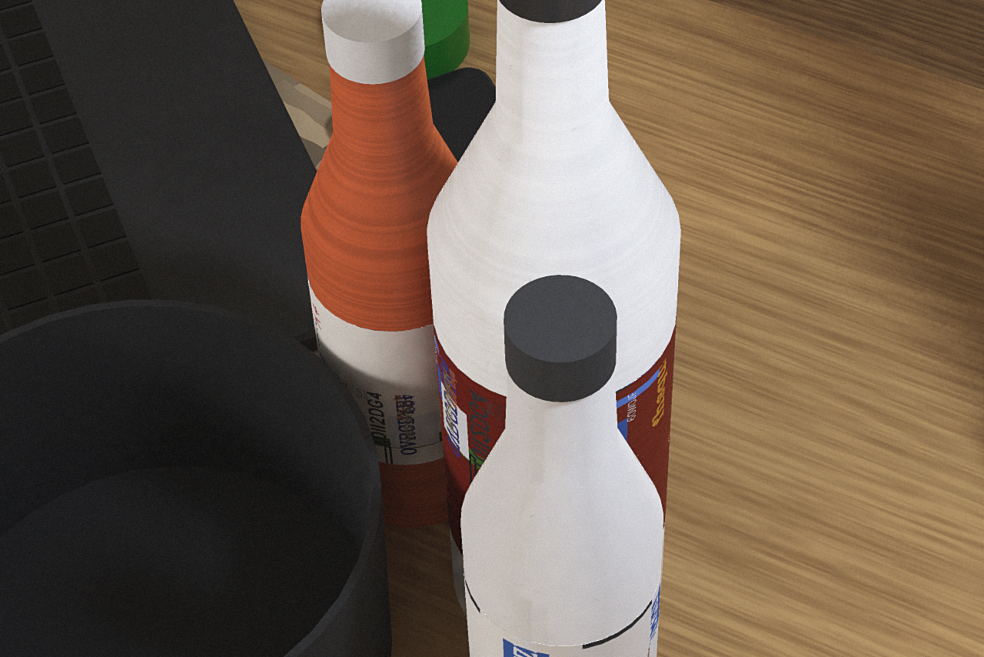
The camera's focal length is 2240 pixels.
[request] Give the 3D distance separating the spot at (713, 279) and the bottle at (381, 245). Round it.
[reply] 9 inches
[request] Give me the range from the camera to the bottle at (381, 245). Round it.
[reply] 28 inches
[request] Which one is closer to the lens, the spot at (92, 265) or the spot at (352, 479), in this image?
[reply] the spot at (352, 479)
[request] How far back from the lens is the spot at (713, 279)? Round it.
[reply] 35 inches
[request] Figure out whether the spot at (304, 496) or the spot at (327, 645) is nearer the camera.
[reply] the spot at (327, 645)
